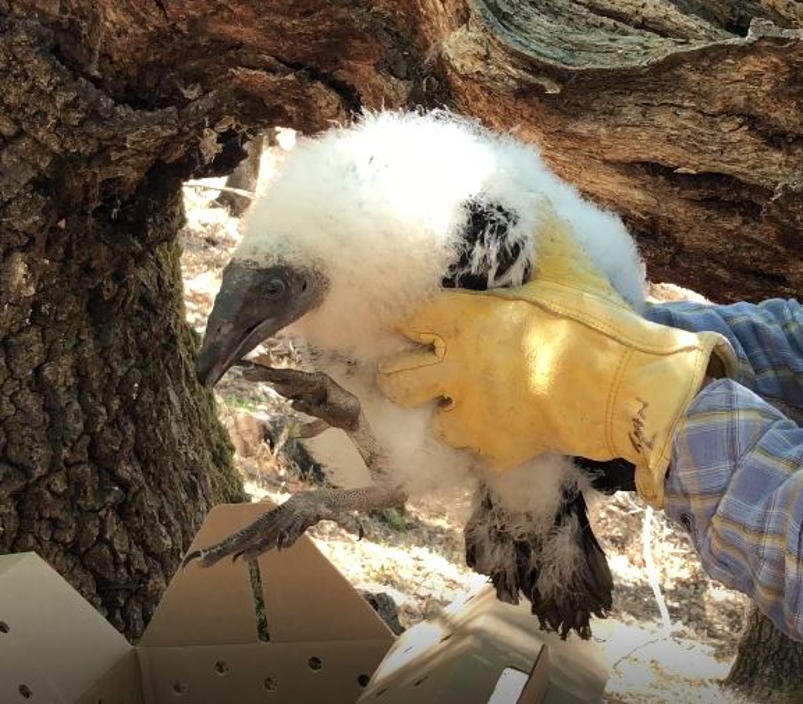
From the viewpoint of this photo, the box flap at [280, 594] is 104.4 cm away.
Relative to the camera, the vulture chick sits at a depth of 100.5 cm.
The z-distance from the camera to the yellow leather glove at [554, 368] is 97.0 cm.
